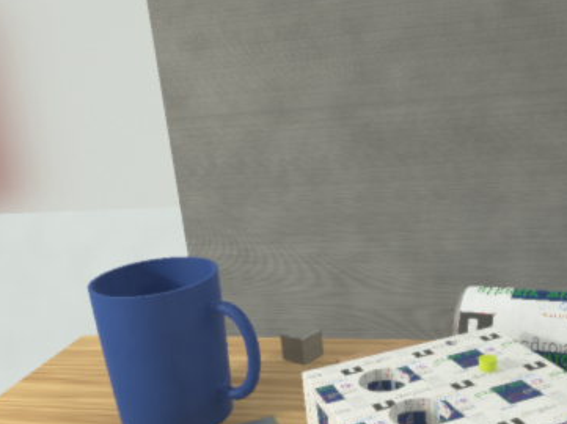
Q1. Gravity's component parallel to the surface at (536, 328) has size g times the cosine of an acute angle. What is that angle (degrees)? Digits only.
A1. 32

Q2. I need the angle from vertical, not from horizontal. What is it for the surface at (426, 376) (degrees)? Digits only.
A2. 90

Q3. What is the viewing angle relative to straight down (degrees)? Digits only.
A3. 77

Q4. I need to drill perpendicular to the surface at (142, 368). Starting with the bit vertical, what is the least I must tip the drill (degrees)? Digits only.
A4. 88

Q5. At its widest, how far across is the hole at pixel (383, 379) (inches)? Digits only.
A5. 1.3

